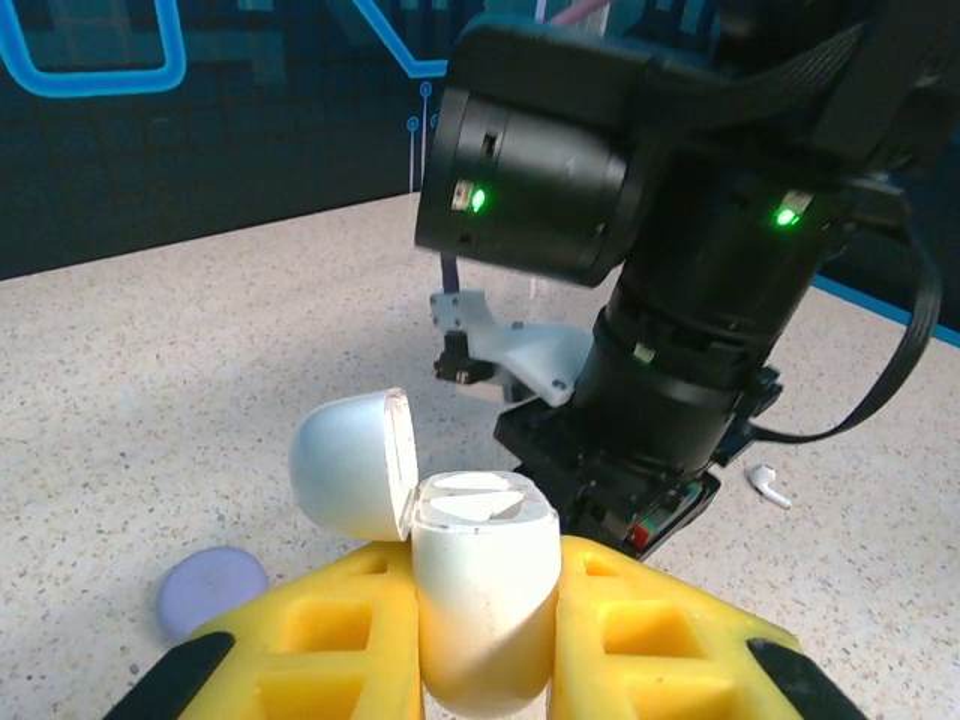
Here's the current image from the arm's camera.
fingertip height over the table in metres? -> 0.196 m
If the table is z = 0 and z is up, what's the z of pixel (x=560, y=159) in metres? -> 0.233 m
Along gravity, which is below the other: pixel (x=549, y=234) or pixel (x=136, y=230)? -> Pixel (x=136, y=230)
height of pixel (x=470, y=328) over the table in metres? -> 0.141 m
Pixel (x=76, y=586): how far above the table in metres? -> 0.000 m
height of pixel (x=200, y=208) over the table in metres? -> 0.029 m
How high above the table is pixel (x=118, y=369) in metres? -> 0.000 m
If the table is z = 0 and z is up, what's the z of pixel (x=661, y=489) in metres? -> 0.133 m
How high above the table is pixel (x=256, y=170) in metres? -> 0.058 m
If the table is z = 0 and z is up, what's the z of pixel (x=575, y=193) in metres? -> 0.226 m
